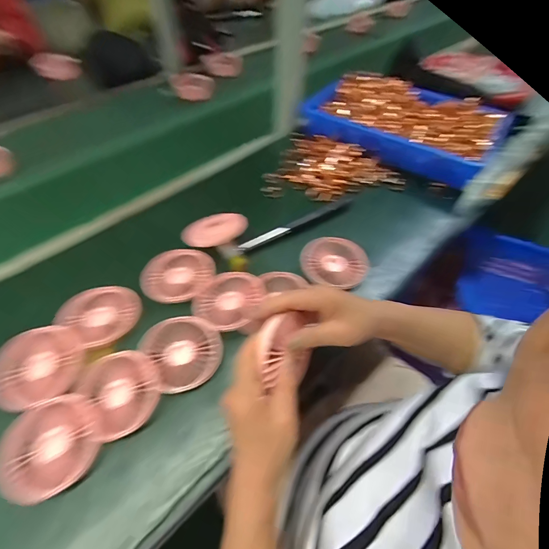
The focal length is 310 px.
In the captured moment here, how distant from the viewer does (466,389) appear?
0.29 meters

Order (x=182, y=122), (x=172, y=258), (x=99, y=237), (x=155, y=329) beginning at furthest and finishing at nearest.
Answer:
1. (x=182, y=122)
2. (x=99, y=237)
3. (x=172, y=258)
4. (x=155, y=329)

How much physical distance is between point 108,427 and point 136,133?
2.605 feet

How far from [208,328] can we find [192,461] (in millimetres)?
143

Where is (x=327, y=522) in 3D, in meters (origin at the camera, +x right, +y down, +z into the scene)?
(0.041, 0.193, 0.243)

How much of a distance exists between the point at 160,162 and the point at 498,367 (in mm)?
928

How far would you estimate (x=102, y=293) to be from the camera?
416 millimetres

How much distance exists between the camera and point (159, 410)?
1.114ft

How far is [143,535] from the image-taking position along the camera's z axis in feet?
0.94

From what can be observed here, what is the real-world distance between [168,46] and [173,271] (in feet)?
2.42

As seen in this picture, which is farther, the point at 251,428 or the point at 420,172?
the point at 420,172

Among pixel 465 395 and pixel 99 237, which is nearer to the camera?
pixel 465 395

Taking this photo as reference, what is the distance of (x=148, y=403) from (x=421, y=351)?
1.072 feet

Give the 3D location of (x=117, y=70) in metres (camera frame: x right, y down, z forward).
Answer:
(-0.421, -0.546, 0.836)

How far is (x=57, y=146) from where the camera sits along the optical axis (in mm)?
819

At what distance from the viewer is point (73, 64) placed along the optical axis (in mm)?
833

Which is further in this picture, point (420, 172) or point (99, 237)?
point (420, 172)

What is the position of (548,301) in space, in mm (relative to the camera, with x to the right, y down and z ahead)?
(768, 75, 875)

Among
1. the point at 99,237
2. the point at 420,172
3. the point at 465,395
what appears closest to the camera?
the point at 465,395

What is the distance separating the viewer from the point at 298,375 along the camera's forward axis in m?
0.30

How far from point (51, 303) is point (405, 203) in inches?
24.71

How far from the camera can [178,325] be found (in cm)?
38.9

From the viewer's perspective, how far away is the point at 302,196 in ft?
1.83
